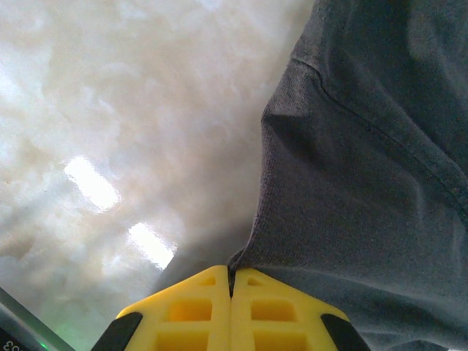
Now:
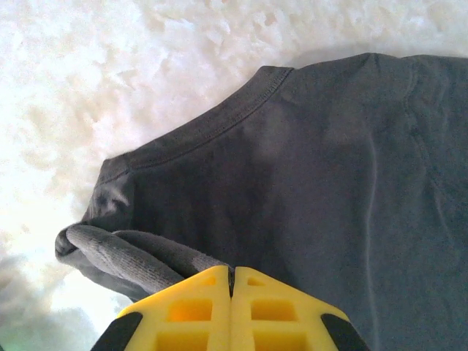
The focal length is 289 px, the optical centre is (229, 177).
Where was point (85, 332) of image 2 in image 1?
hidden
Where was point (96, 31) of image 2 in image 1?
out of view
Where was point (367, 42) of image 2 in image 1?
out of view
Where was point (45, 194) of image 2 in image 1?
[46, 96]
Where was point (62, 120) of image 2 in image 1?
out of view
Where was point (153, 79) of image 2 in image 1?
out of view
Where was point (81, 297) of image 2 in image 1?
[143, 253]
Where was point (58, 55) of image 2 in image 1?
out of view
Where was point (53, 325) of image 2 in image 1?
[112, 296]
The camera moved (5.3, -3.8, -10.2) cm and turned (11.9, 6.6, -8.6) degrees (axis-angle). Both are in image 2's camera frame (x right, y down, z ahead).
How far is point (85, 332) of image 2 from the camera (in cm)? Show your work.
In image 1: hidden, so can't triangulate
Depth ≈ 24.0 cm
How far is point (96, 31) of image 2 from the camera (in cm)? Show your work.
In image 1: out of view, so can't triangulate
Depth ≈ 23.6 cm
